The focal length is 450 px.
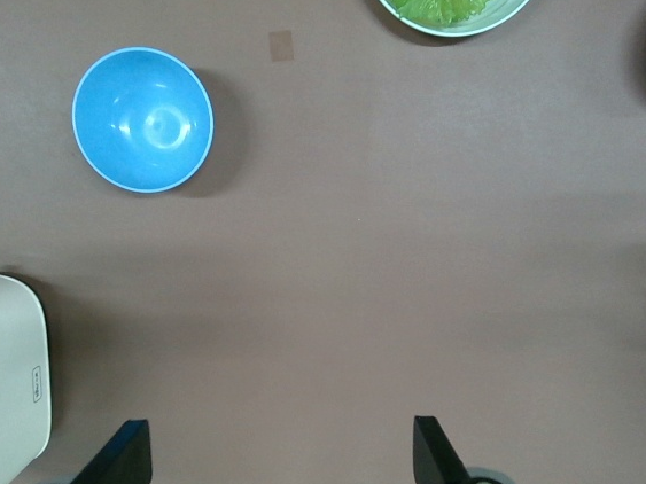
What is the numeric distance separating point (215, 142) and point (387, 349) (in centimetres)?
30.7

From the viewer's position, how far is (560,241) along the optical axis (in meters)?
0.514

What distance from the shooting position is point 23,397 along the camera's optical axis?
455mm

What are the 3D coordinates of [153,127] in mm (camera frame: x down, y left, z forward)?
(-120, 180, 468)

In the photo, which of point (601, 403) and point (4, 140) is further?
point (601, 403)

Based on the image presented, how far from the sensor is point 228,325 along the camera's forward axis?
0.515 meters

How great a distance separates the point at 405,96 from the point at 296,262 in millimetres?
215

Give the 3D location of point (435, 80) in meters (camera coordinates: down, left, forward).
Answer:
(-0.171, -0.119, 0.481)

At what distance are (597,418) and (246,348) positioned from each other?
17.49 inches

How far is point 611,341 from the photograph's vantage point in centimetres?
53.5

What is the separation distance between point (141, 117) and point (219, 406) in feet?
1.127

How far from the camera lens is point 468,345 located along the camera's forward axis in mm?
529

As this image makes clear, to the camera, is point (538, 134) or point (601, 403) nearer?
point (538, 134)

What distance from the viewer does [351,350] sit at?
1.721 ft

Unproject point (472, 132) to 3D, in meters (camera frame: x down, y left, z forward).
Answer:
(-0.119, -0.162, 0.491)

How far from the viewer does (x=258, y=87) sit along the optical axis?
1.561 feet

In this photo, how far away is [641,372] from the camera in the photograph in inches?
21.37

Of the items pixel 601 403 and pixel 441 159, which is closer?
pixel 441 159

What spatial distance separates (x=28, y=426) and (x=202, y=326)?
8.37 inches

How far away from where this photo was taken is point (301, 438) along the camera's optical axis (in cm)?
54.0

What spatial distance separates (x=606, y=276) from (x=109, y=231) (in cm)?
57.4
